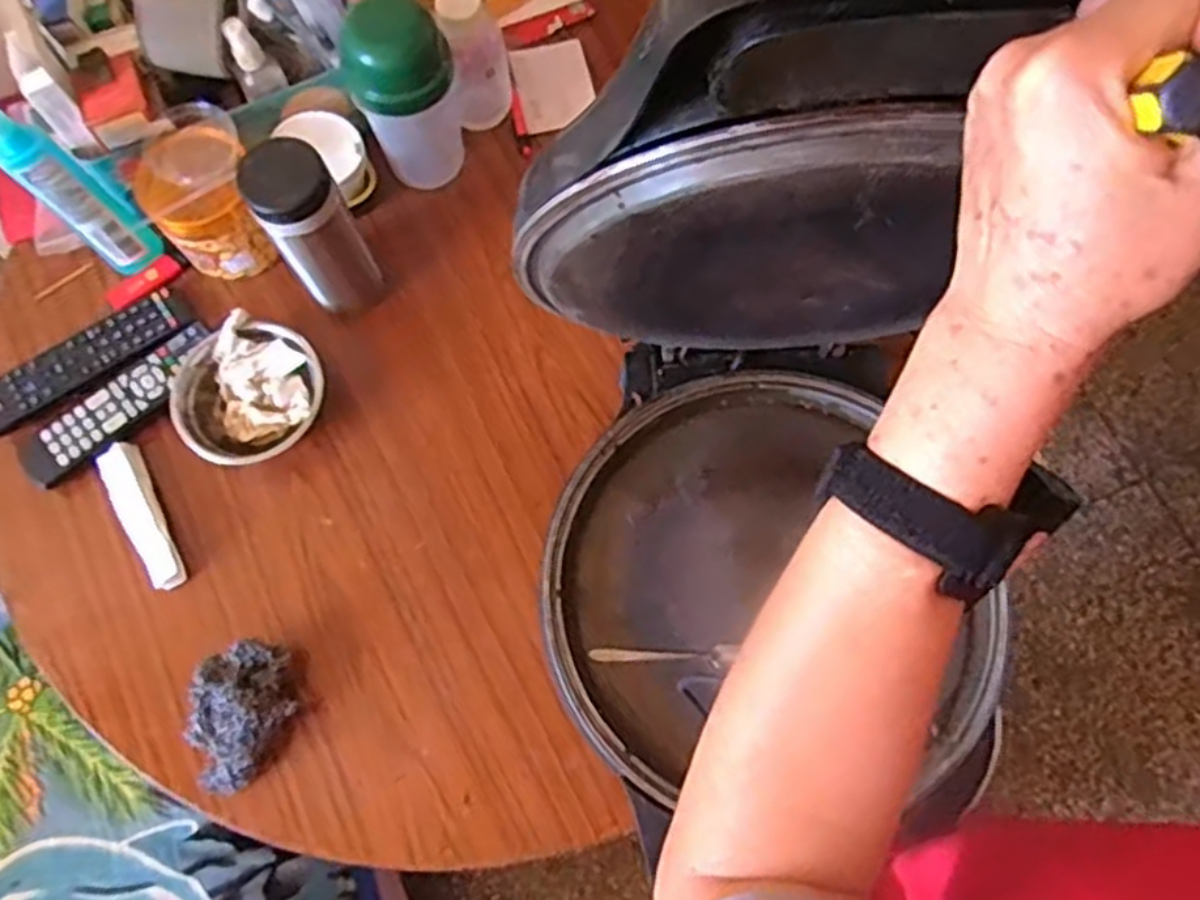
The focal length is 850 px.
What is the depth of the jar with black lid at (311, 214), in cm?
70.9
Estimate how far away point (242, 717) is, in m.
0.633
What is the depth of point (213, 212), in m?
0.712
